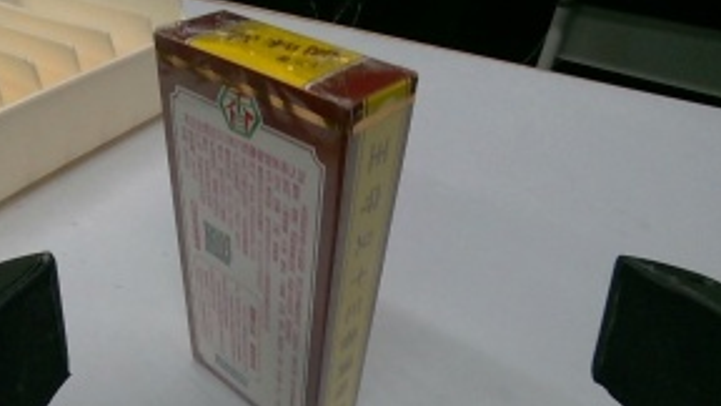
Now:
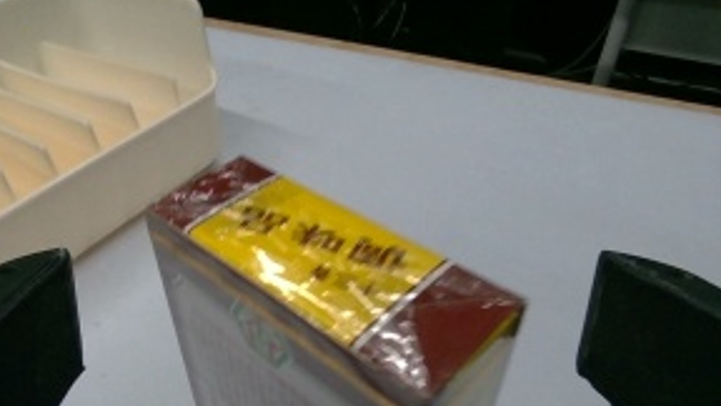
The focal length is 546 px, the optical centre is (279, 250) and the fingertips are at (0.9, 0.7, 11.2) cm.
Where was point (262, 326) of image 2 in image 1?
[240, 102]
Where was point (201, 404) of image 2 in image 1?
[181, 222]
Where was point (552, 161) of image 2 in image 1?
[478, 114]
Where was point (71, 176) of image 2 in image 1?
[55, 89]
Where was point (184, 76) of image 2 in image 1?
[158, 16]
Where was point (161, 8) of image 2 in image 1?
out of view
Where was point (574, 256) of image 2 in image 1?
[489, 185]
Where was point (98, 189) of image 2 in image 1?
[79, 106]
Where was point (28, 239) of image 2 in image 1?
[15, 142]
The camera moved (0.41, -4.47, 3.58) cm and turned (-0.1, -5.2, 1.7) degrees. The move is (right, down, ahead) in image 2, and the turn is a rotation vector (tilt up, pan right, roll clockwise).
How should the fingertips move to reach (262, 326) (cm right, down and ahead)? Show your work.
Same point in image 1: (240, 102)
Lens distortion: small
Without the rotation = (240, 102) rotated by (0.1, 5.2, -1.7) degrees = (285, 102)
Disparity in y = 102 - 326 = -224 px
Pixels from centre = 102 - 250 = -148 px
Depth = (focal length · move down - pixels from centre · move ahead) / disparity = (546 · (-4.47) - (-148) · 3.58) / (-224) = (-2440.62 - (-529.84)) / (-224) = -1910.78 / (-224) = 8.5 cm
Right of the camera = (x - centre x) · depth / focal length = (262 - 279) · 8.5 / 546 = -0.3 cm
Down from the camera = (y - centre y) · depth / focal length = (326 - 250) · 8.5 / 546 = 1.2 cm
From the fingertips = (right, down, depth) - fingertips = (-0.3, 1.2, 8.5) - (0.9, 0.7, 11.2) = (-1.2, 0.5, -2.7) cm
Would the fingertips close on that exact spot? maybe
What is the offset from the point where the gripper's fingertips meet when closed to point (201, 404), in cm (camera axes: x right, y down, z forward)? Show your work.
Same point in image 1: (181, 222)
Lens distortion: small
Without the rotation = (181, 222) rotated by (0.1, 5.2, -1.7) degrees = (231, 224)
Disparity in y = 224 - 404 = -180 px
Pixels from centre = 224 - 250 = -26 px
Depth = (focal length · move down - pixels from centre · move ahead) / disparity = (546 · (-4.47) - (-26) · 3.58) / (-180) = (-2440.62 - (-93.08)) / (-180) = -2347.54 / (-180) = 13.0 cm
Right of the camera = (x - centre x) · depth / focal length = (201 - 279) · 13.0 / 546 = -1.9 cm
Down from the camera = (y - centre y) · depth / focal length = (404 - 250) · 13.0 / 546 = 3.7 cm
From the fingertips = (right, down, depth) - fingertips = (-1.9, 3.7, 13.0) - (0.9, 0.7, 11.2) = (-2.8, 3.0, 1.8) cm
Would the fingertips close on that exact spot? no
